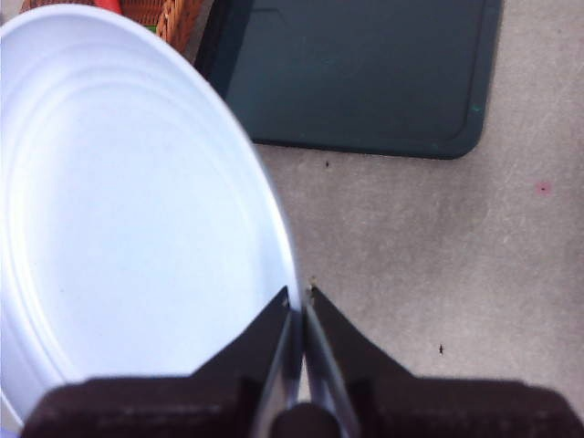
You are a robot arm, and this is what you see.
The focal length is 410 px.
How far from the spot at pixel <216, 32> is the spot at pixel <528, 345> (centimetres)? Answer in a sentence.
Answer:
The vector from the spot at pixel <528, 345> to the spot at pixel <216, 32> has a length of 37.9 centimetres.
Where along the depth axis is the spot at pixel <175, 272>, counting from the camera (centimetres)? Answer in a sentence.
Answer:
Measured from the camera, the spot at pixel <175, 272> is 17.3 centimetres away.
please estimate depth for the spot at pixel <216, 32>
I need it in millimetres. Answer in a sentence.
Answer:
The camera is separated from the spot at pixel <216, 32> by 408 millimetres.
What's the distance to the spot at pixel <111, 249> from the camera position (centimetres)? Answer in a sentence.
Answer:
In this image, the depth of the spot at pixel <111, 249> is roughly 18.4 centimetres.
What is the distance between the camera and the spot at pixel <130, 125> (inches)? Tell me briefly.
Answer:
The spot at pixel <130, 125> sits 6.4 inches from the camera.
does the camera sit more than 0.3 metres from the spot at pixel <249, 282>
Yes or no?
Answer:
no
